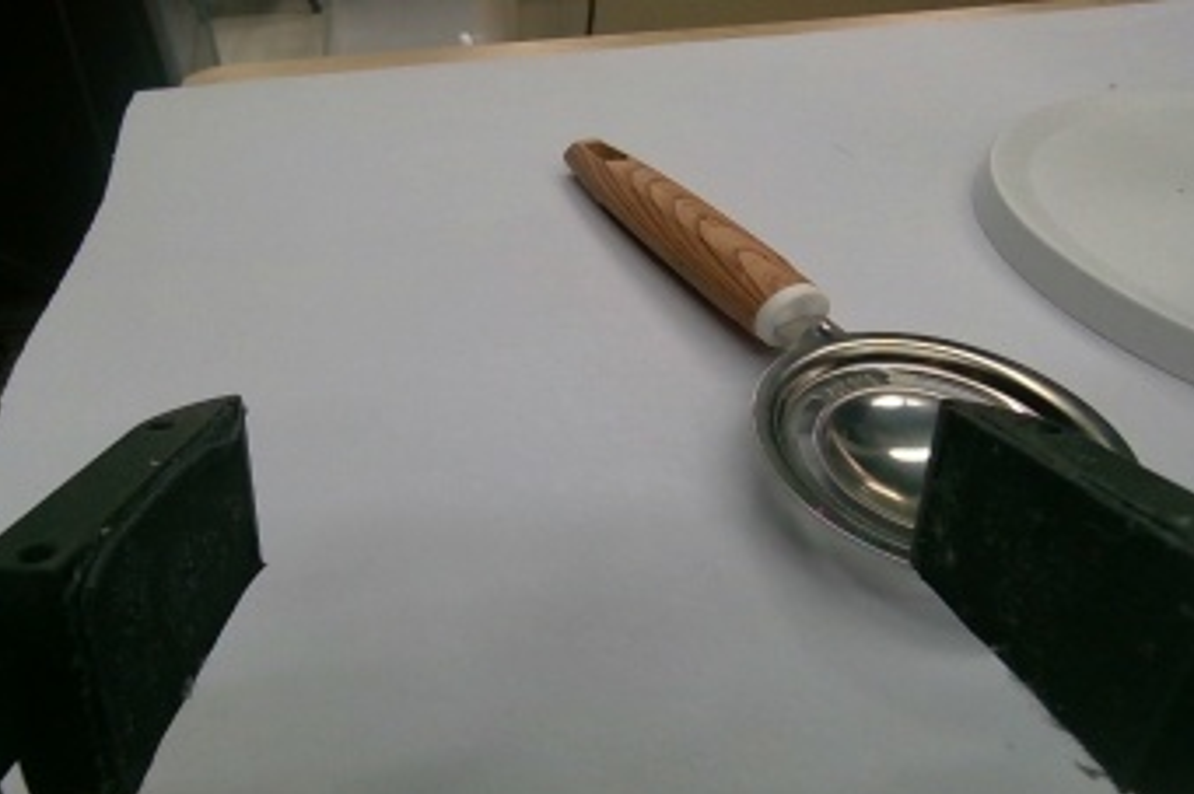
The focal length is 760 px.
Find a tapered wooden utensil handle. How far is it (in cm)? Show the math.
Location: (733, 267)
Endpoints: (670, 265), (714, 211)
Apparent size = √((714 − 670)² + (265 − 211)²) = 70 px
True size ≈ 1.9 cm
Depth = focal length × true size / apparent size = 760 × 1.9 / 70 = 20.6 cm
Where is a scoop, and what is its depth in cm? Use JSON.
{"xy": [856, 390], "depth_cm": 16.7}
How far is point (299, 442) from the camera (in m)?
0.18
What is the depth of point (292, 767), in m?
0.12
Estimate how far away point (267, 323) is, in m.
0.21
